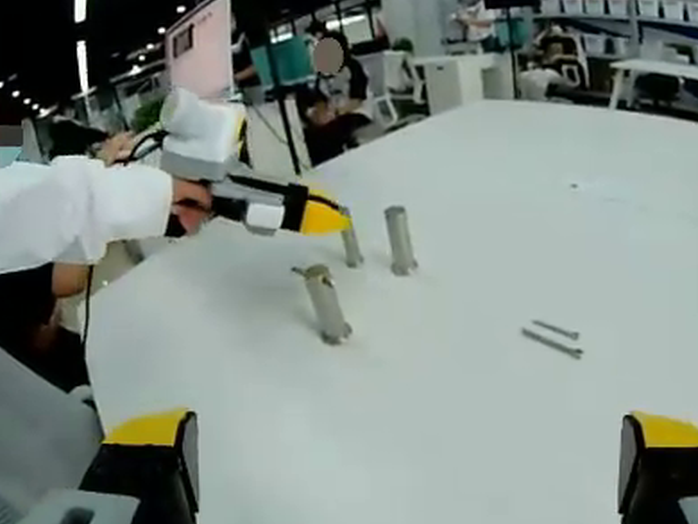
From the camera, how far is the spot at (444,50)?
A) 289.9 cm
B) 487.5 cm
B) 487.5 cm
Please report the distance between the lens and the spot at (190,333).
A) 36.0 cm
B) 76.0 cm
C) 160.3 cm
A) 36.0 cm
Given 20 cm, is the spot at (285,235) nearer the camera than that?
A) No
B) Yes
A) No
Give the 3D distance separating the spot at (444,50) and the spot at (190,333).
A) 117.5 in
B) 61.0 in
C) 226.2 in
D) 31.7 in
C) 226.2 in
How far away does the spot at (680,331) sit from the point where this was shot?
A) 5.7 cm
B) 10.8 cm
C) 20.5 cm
C) 20.5 cm
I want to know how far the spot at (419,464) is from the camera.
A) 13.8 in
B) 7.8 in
B) 7.8 in
